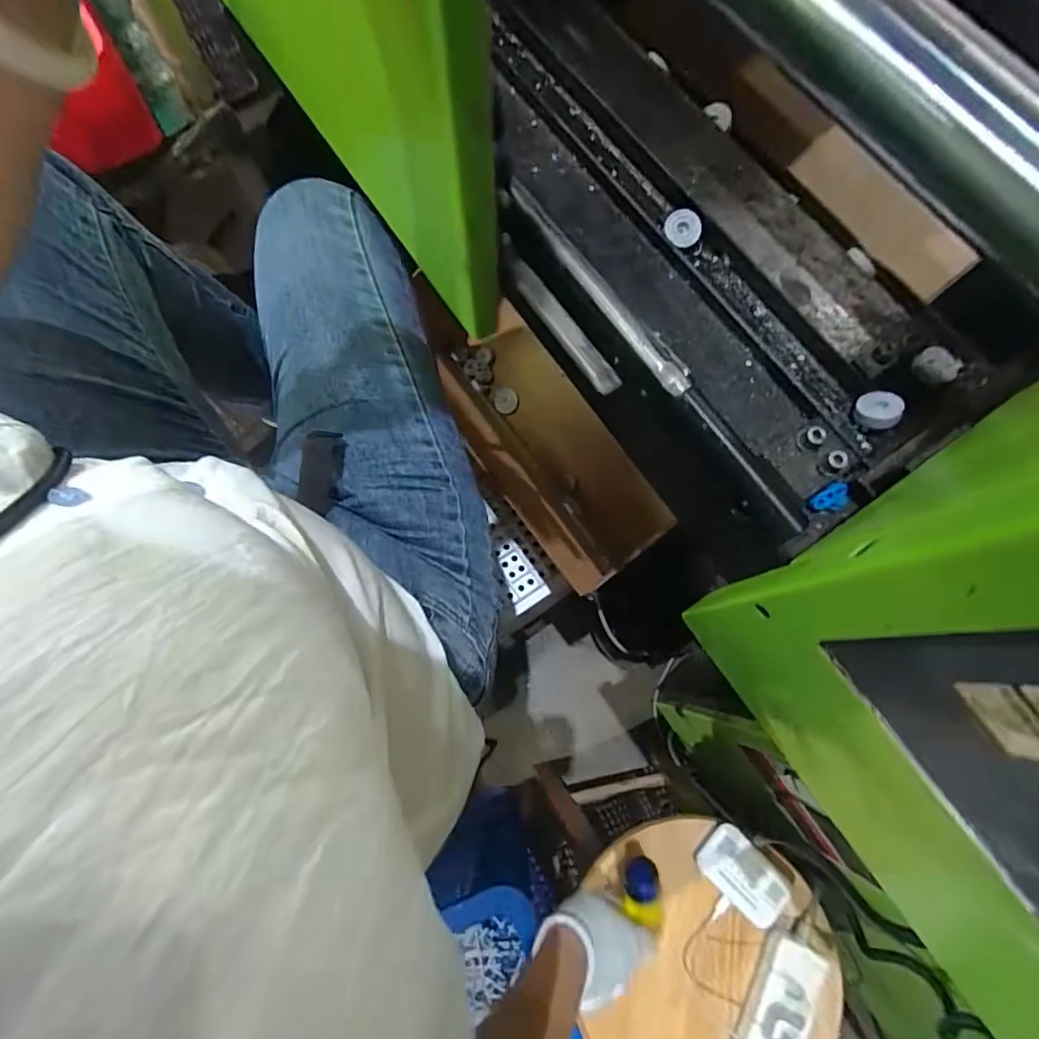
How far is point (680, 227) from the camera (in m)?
0.41
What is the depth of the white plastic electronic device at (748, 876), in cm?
57.2
